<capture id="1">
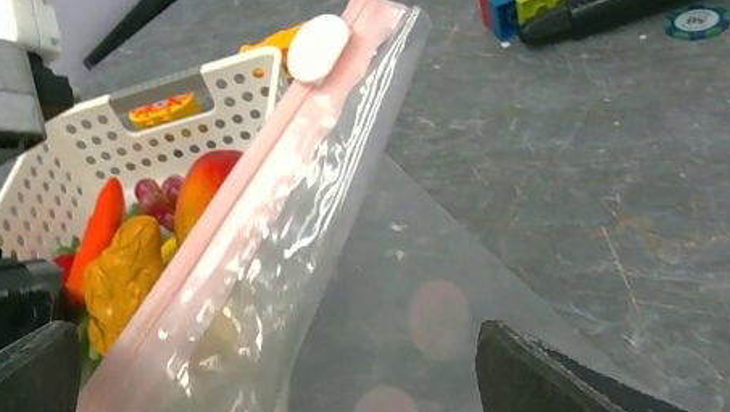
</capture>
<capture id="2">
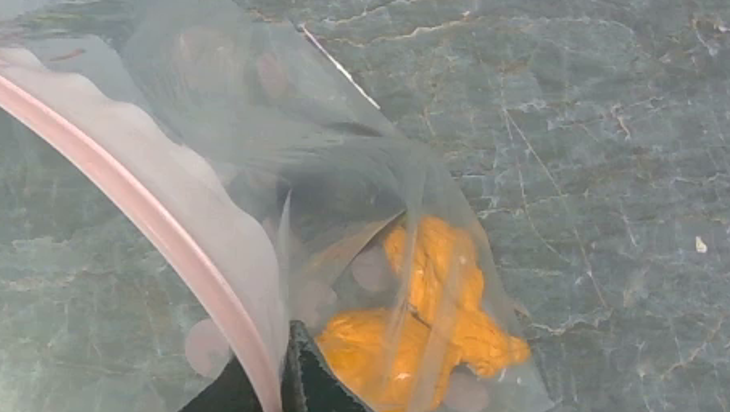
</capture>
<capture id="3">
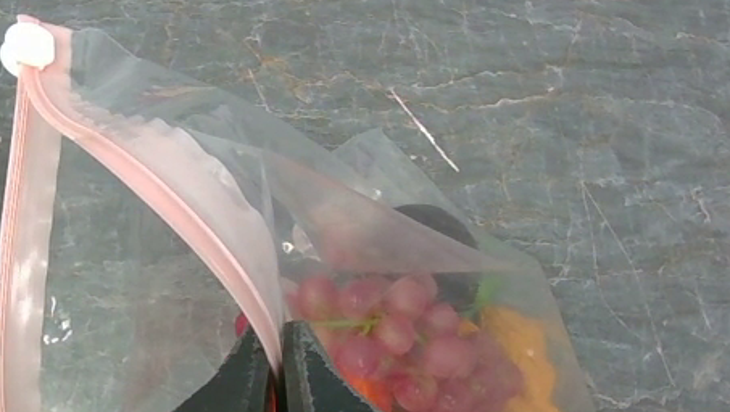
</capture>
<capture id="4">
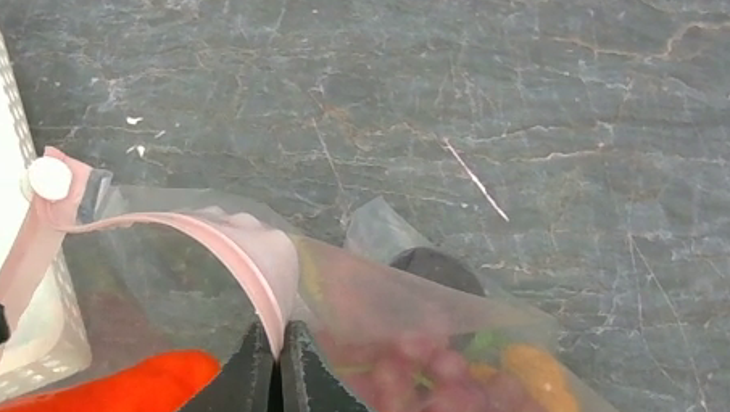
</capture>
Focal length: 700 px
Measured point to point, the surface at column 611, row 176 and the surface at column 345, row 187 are 6.7 inches apart.
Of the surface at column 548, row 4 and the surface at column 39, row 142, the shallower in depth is the surface at column 39, row 142.
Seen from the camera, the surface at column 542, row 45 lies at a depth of 20.3 inches.
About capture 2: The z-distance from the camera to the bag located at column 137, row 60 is 15.2 inches.
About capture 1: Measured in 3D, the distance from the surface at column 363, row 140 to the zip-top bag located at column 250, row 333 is 1.8 inches.
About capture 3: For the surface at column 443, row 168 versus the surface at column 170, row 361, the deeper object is the surface at column 443, row 168.
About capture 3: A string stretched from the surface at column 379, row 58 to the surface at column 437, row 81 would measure 1.6 inches.
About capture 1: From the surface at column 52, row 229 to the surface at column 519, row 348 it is 18.5 inches.
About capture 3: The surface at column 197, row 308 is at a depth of 14.7 inches.
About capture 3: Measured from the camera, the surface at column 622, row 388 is 15.2 inches away.
